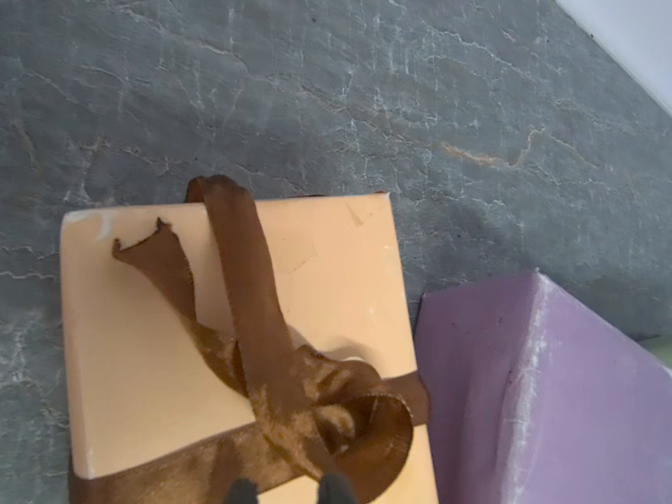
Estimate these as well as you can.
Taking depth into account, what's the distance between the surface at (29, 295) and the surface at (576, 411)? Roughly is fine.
~244 mm

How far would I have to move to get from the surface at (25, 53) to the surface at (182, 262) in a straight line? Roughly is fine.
~124 mm

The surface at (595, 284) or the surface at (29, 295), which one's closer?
the surface at (29, 295)

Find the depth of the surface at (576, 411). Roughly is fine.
~217 mm

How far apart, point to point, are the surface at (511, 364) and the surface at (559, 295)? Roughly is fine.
~41 mm

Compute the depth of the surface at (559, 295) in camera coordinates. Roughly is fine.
~225 mm

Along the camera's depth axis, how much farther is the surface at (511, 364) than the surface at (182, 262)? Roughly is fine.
~73 mm

